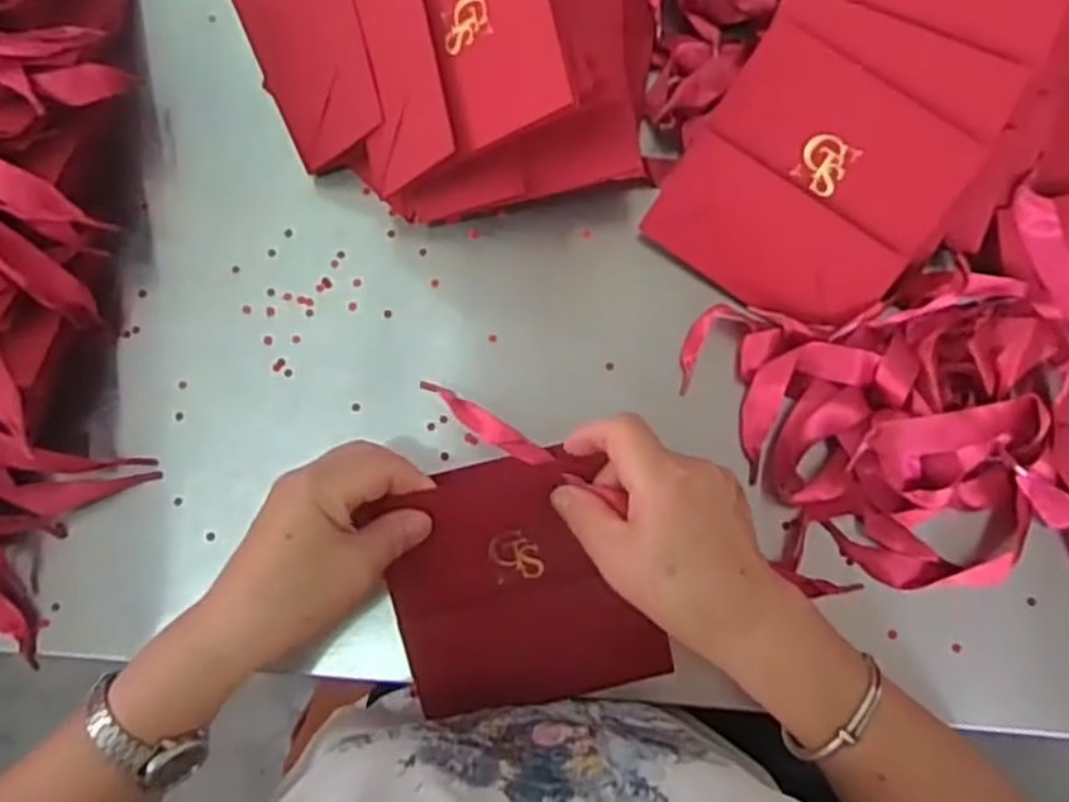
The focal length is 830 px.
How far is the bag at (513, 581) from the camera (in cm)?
44.8
